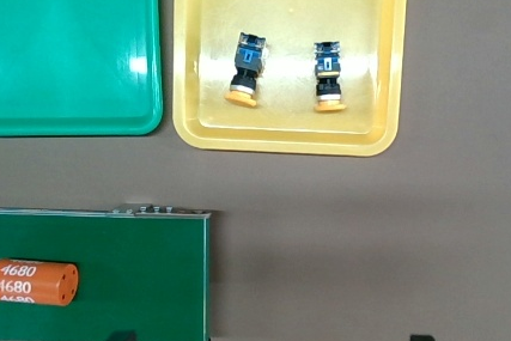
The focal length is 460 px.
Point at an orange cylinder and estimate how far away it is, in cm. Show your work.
Pixel: (11, 280)
Edges: (28, 303), (31, 261)
Apparent span = sqrt((31 - 28)^2 + (303 - 261)^2) = 42 px
Physical span: about 4.4 cm
Distance from the camera = focal length * physical span / apparent span = 460 * 4.4 / 42 = 48.2 cm
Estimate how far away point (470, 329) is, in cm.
60.9
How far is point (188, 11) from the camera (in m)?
0.532
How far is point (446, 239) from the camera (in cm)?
59.3
